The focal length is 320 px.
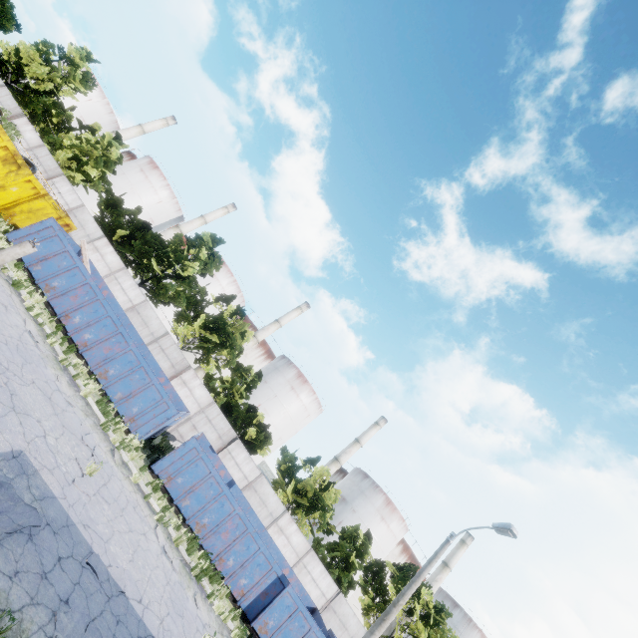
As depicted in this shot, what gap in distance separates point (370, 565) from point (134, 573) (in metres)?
24.5

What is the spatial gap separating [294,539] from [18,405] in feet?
61.1

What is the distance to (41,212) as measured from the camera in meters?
18.1

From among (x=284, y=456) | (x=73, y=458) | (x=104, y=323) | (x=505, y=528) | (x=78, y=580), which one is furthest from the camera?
(x=284, y=456)

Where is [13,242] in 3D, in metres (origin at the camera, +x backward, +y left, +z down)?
(-15.24, 14.60, -3.64)

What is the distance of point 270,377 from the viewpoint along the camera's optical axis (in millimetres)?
53906

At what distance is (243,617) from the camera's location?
1355cm

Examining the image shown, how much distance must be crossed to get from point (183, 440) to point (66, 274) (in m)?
11.9

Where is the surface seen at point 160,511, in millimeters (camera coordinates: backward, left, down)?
(-11875, 5882, 7181)

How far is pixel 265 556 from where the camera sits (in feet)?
46.6

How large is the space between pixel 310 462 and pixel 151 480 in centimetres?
1487

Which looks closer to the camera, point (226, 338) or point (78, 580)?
point (78, 580)

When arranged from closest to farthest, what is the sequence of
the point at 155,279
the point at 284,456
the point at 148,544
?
the point at 148,544 → the point at 284,456 → the point at 155,279

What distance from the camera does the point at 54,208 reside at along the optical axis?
18.3m

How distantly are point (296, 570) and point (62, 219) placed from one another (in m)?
26.2

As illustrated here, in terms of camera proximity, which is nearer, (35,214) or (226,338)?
(35,214)

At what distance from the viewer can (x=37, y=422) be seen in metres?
8.54

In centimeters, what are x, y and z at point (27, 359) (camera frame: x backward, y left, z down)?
(-1018, 930, 129)

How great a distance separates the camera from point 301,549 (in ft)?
68.2

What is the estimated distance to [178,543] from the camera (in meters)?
11.9

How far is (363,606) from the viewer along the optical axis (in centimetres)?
2602

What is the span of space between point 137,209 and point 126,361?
67.2 ft
